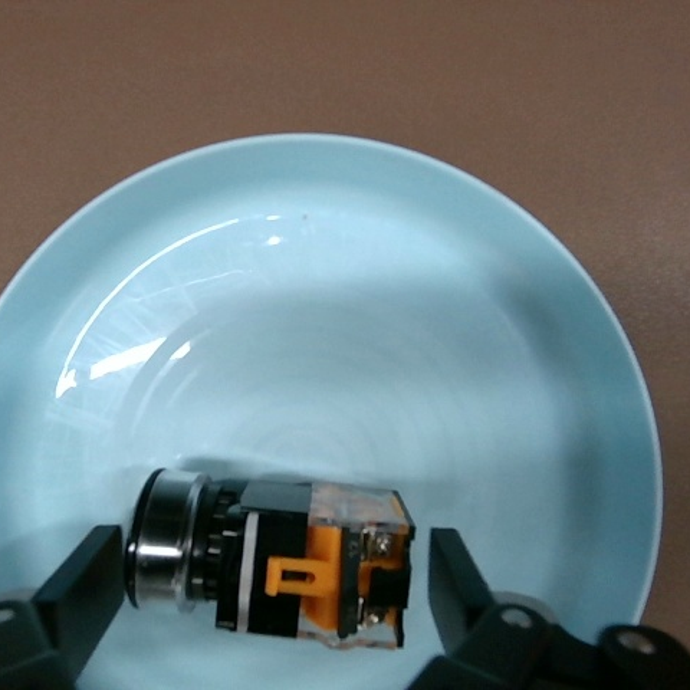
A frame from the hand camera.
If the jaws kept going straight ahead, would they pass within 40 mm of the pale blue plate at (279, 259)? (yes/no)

No.

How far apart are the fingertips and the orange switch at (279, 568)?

4 cm.

